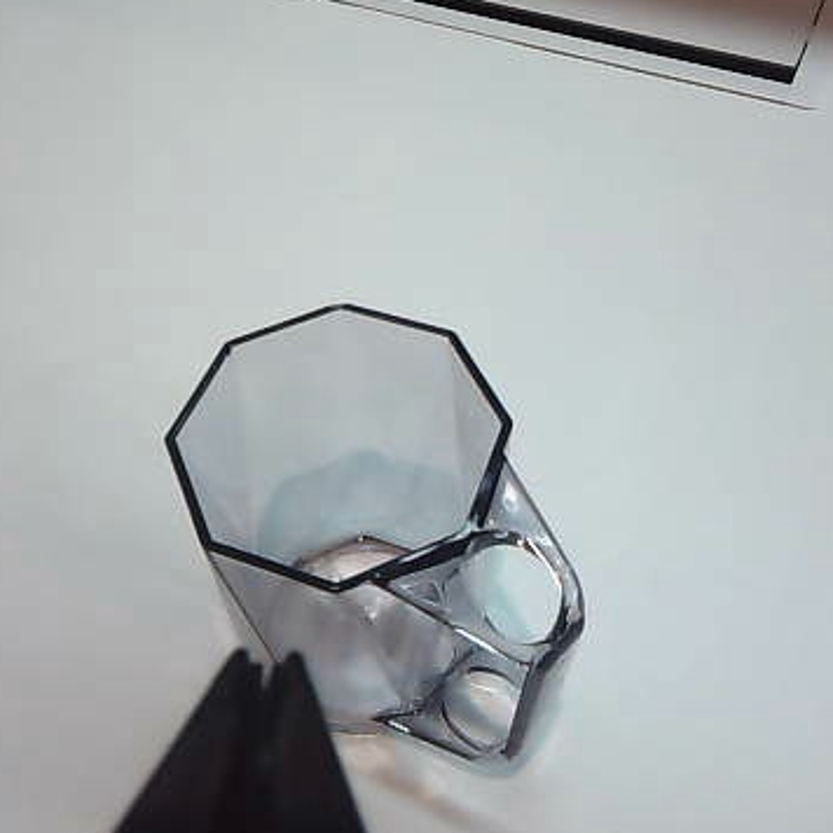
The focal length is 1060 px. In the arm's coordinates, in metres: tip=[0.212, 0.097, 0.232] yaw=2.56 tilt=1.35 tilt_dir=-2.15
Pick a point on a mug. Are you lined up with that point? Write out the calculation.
Mug: at (361, 511)
Going straight down, the gripper lands: below the image
Gap right in the image ≈ -0.002 m
Gap up in the image ≈ 0.146 m
Image right, in the arm's axes = (cos(yaw), sin(yaw)) = (cos(2.56), sin(2.56)) = (-0.836, 0.549)
Image up, in the arm's axes = (-sin(yaw), cos(yaw)) = (-0.549, -0.836)
Move = gap right * image right + gap up * image up = -0.002 * (-0.836, 0.549) + 0.146 * (-0.549, -0.836) = (-0.078, -0.123) m
Target = tip + move = (0.212, 0.097) + (-0.078, -0.123) = (0.134, -0.026) m
Distance to move = sqrt((-0.078)^2 + (-0.123)^2) = 0.146 m
Lined up (within 0.02 m)? 0.146 >= 0.02, so no
